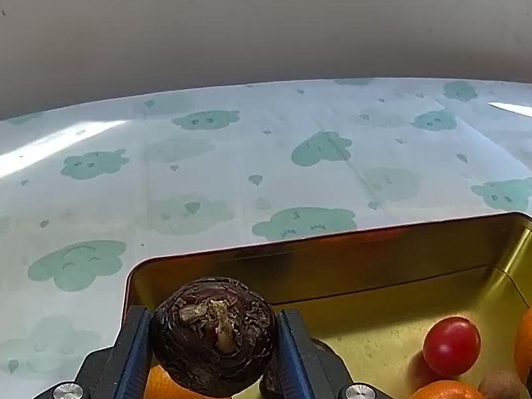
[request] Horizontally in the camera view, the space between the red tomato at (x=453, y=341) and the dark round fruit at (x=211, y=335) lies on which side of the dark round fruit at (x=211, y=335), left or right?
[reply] Right
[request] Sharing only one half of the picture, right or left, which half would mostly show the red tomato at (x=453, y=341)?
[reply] Right
